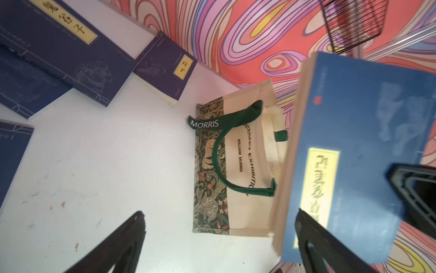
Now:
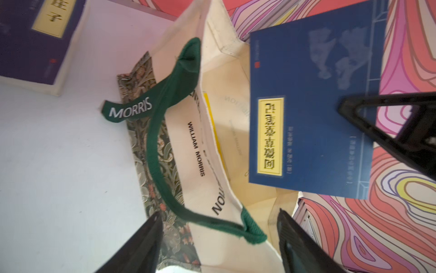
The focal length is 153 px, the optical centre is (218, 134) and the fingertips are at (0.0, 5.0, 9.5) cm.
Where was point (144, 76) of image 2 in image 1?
[216, 108]
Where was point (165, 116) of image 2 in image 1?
[228, 132]
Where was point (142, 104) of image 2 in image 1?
[211, 123]
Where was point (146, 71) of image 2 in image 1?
[217, 106]
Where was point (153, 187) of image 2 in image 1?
[204, 174]
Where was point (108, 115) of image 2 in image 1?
[190, 123]
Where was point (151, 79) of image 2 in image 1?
[221, 111]
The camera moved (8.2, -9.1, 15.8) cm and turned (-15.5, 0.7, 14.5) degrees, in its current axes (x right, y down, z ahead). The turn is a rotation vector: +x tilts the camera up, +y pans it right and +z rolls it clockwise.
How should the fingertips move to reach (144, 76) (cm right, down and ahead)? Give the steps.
In image 1: (216, 108)
Lens distortion: small
Corrected for the turn = (216, 108) rotated by (15.5, -0.7, -14.5) degrees = (201, 64)
Shift in x = 201 − 144 = 57 px
Pixels from centre = 201 − 218 = -17 px
Depth = (focal length × move right − pixels from centre × move ahead) / shift = (153 × 8.2 − (-17) × 15.8) / 57 = (1254.6 − (-268.6)) / 57 = 1523.2 / 57 = 26.7 cm
Right of the camera ≈ -13.0 cm
Down from the camera ≈ -9.5 cm
Offset = (right, down, depth) − fingertips = (-13.0, -9.5, 26.7) − (0.0, 5.0, 9.5) = (-13.0, -14.5, 17.2) cm
Between the fingers? no
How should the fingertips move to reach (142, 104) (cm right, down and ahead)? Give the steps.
In image 1: (211, 123)
Lens distortion: small
Corrected for the turn = (211, 123) rotated by (15.5, -0.7, -14.5) degrees = (201, 82)
Shift in x = 201 − 142 = 59 px
Pixels from centre = 201 − 218 = -17 px
Depth = (focal length × move right − pixels from centre × move ahead) / shift = (153 × 8.2 − (-17) × 15.8) / 59 = (1254.6 − (-268.6)) / 59 = 1523.2 / 59 = 25.8 cm
Right of the camera ≈ -13.0 cm
Down from the camera ≈ -4.7 cm
Offset = (right, down, depth) − fingertips = (-13.0, -4.7, 25.8) − (0.0, 5.0, 9.5) = (-13.0, -9.7, 16.3) cm
Between the fingers? no
